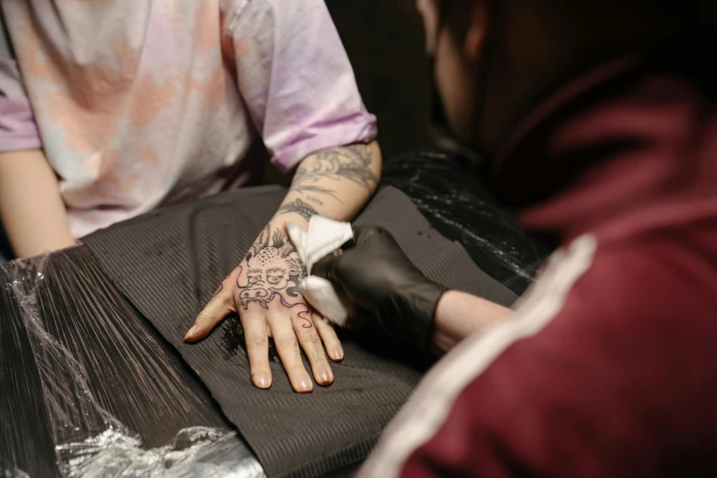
<question>How wide does the hand have to open to take the black latex glove in inches?</question>
<answer>roughly 3.8 inches</answer>
<question>At what distance from the camera does the white paper towel appear in inches?</question>
<answer>Roughly 43.4 inches from the viewpoint.</answer>
<question>camera to the black latex glove distance pls
Give it in inches.</question>
<answer>The camera is 39.3 inches from the black latex glove.</answer>
<question>The white paper towel at (315, 252) and the black latex glove at (384, 286): distance in inches?</question>
<answer>I'd say 5.5 inches.</answer>
